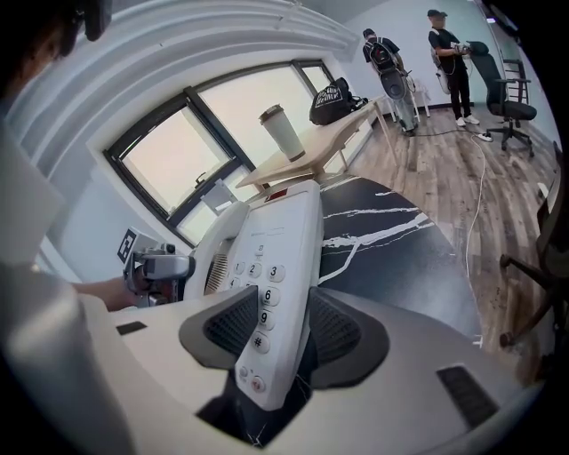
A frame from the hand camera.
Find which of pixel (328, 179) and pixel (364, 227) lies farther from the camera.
Pixel (328, 179)
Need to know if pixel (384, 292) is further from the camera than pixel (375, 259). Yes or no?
No
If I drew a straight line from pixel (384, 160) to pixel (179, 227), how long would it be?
238.4 cm
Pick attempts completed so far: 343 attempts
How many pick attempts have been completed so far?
So far, 343 pick attempts have been completed.
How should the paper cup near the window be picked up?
Grip it gently around the sides and keep it upright, in case there is liquid inside.
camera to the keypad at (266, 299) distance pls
10.2 cm
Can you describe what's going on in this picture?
A gripper is at a white telephone with a keypad by a dark marble-patterned table, while two people stand in the background of a room with a wood-look floor.
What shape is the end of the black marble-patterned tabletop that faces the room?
Rounded
